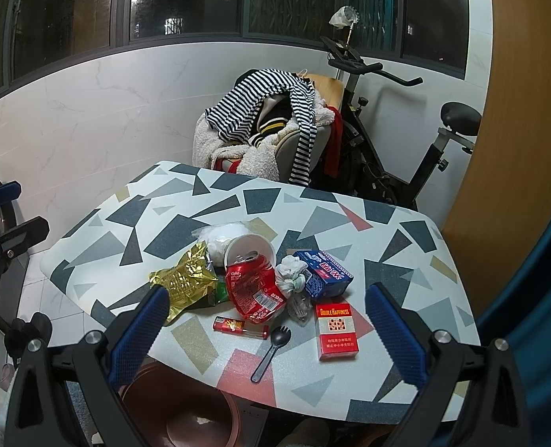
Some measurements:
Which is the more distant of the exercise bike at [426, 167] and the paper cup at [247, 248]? Of the exercise bike at [426, 167] and the paper cup at [247, 248], the one sitting further away is the exercise bike.
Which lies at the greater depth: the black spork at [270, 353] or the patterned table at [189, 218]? For the black spork at [270, 353] versus the patterned table at [189, 218], the deeper object is the patterned table.
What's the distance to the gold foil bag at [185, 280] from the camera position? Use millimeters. Looking through the camera, the gold foil bag at [185, 280] is about 355 millimeters away.
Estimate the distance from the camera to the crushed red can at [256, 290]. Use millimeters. The estimated depth of the crushed red can at [256, 290] from the camera is 356 millimeters.
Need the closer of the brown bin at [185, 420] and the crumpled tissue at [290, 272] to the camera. Checking the brown bin at [185, 420] against the crumpled tissue at [290, 272], the one with less depth is the crumpled tissue.
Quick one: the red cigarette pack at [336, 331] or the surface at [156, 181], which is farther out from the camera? As for the surface at [156, 181] and the red cigarette pack at [336, 331], the farther away is the surface at [156, 181].
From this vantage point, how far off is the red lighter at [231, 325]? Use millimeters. The red lighter at [231, 325] lies at roughly 342 millimeters from the camera.
